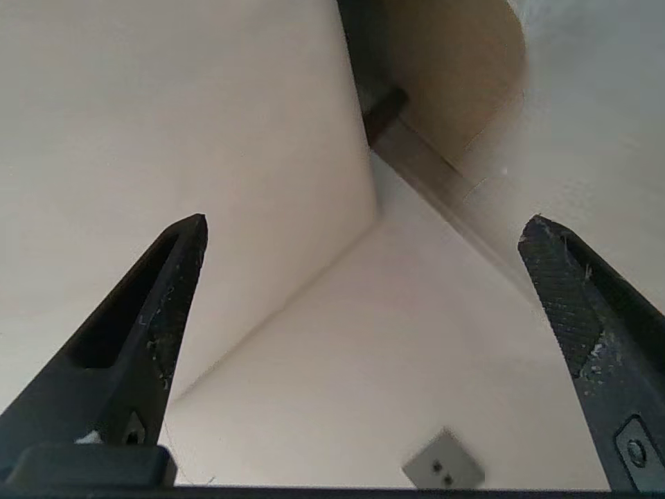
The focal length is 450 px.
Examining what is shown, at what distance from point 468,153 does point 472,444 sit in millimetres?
438

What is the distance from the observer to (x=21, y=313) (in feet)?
1.180

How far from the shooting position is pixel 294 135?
0.419 metres

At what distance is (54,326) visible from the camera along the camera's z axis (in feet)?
1.308

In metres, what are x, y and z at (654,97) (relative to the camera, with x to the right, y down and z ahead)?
(0.250, -0.118, 0.346)

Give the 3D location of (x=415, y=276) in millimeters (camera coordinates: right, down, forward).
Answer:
(137, 45, 742)

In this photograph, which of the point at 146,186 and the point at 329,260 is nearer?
the point at 146,186

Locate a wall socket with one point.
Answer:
(444,468)

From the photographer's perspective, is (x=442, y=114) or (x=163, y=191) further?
(x=442, y=114)

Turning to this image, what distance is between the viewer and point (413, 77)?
67.3cm

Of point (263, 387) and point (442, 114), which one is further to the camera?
point (263, 387)

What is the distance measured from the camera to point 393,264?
755mm

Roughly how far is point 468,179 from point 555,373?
33.3 centimetres

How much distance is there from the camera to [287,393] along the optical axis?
731 millimetres

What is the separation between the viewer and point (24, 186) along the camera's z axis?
0.276 m

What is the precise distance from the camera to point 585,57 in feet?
1.232

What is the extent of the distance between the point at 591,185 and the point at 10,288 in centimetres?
56.6

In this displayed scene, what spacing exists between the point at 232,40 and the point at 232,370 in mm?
587
